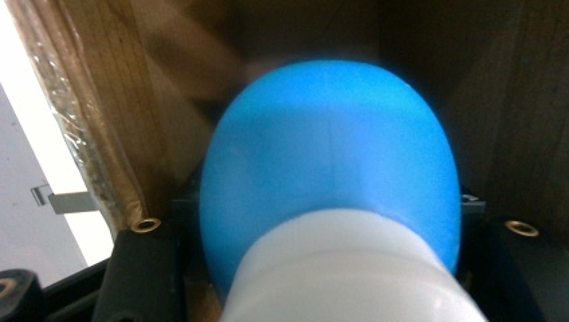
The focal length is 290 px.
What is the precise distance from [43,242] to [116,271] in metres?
1.441

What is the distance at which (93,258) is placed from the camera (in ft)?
1.000

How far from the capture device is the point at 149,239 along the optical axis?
0.226ft

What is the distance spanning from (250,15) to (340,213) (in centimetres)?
16.8

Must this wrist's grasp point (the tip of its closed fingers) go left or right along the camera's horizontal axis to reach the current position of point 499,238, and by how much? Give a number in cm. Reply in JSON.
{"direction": "right", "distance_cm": 4.0}

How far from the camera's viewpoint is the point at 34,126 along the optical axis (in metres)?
0.249

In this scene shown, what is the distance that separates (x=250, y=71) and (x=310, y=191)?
0.510 feet

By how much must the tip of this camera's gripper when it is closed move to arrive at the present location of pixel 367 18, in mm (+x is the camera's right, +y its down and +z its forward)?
(43, -95, 76)

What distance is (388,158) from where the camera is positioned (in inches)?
2.63

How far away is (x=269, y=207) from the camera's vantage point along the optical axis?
6.6 centimetres

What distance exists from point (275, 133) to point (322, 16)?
5.94 inches

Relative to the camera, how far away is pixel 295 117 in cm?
6.8

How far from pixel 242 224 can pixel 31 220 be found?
1.418 meters

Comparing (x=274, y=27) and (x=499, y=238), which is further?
(x=274, y=27)

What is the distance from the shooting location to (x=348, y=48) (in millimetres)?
196

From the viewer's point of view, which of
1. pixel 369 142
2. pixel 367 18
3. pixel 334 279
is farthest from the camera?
pixel 367 18

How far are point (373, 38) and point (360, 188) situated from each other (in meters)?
0.160

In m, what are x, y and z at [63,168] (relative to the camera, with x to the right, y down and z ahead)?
(-0.202, 0.006, 0.264)

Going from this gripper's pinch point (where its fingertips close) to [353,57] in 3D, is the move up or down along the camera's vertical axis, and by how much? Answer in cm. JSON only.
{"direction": "up", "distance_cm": 7.3}

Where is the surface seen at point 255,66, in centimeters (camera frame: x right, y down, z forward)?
(-2.0, -6.6, 20.1)

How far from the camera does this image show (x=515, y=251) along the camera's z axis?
63mm

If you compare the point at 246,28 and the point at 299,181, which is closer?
the point at 299,181

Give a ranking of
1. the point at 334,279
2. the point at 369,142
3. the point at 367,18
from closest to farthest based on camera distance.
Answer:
the point at 334,279 < the point at 369,142 < the point at 367,18

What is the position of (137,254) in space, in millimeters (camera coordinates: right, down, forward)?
(-33, 21, 65)

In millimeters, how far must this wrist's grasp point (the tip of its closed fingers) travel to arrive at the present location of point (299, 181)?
47

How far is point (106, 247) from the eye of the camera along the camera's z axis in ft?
0.974

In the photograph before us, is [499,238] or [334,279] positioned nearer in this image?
[334,279]
